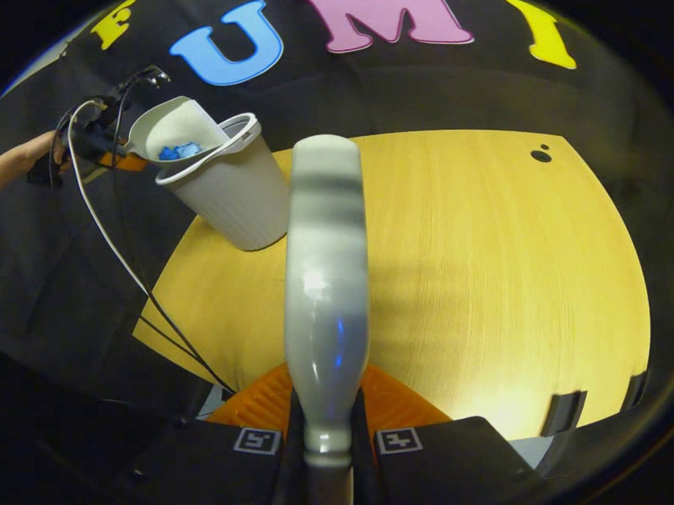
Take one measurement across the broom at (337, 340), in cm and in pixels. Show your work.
True size ≈ 3.3 cm
Edge pixels: (284, 340), (368, 340)
Size in pixels = 368 − 284 = 84 px
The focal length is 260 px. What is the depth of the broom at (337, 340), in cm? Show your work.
Distance = focal length × true size / size in pixels = 260 × 3.3 / 84 = 10.2 cm
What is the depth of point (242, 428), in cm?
6.5
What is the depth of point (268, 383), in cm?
10.6
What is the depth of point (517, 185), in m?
0.36
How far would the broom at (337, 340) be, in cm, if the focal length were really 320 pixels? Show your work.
Distance = focal length × true size / size in pixels = 320 × 3.3 / 84 = 12.6 cm
